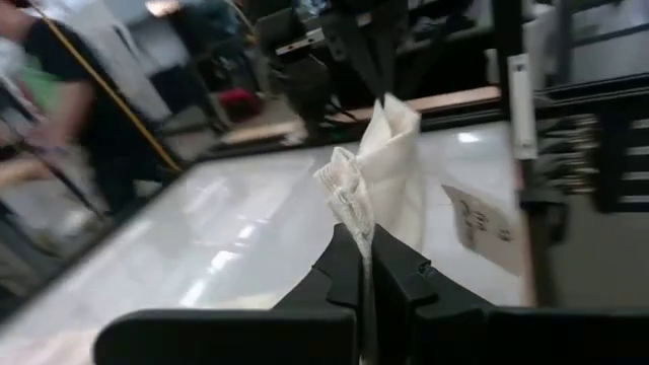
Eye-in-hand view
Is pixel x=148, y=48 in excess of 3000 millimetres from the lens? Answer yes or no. Yes.
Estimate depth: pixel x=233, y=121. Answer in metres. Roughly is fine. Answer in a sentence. Pixel x=233, y=121 lies at roughly 4.68 metres from the camera.
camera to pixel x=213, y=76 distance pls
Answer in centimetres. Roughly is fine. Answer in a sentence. Relative to the camera, pixel x=213, y=76 sits at a depth of 476 centimetres.
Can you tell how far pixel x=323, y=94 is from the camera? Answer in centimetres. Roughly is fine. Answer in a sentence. From the lens, pixel x=323, y=94 is about 65 centimetres away.
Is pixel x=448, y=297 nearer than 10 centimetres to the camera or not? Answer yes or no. Yes.
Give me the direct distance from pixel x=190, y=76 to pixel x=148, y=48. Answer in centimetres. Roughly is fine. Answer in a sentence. Taking depth into account, pixel x=190, y=76 and pixel x=148, y=48 are 67 centimetres apart.
